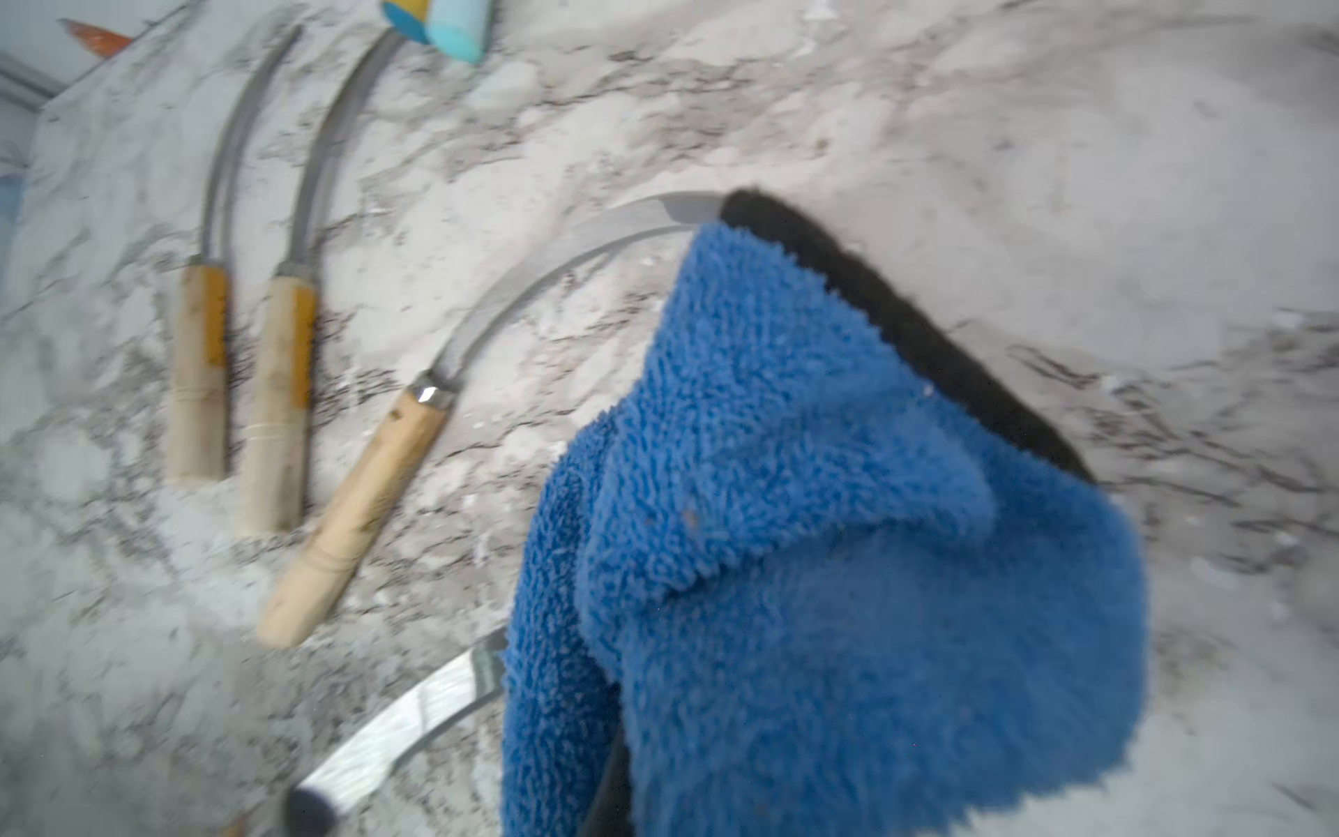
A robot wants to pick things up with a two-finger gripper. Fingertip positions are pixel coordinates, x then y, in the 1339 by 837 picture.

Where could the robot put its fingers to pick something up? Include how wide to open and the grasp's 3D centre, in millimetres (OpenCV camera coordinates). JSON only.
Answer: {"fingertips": [[356, 446], [404, 568]], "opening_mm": 65, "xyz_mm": [-137, 39, 218]}

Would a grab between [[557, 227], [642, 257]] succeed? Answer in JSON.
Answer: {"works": false, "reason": "slips"}

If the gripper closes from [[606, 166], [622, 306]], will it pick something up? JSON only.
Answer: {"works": true}

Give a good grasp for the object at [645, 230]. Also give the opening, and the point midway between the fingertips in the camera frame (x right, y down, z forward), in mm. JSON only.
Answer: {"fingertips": [[607, 192], [621, 278]], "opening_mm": 38, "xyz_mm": [-24, -70, 194]}

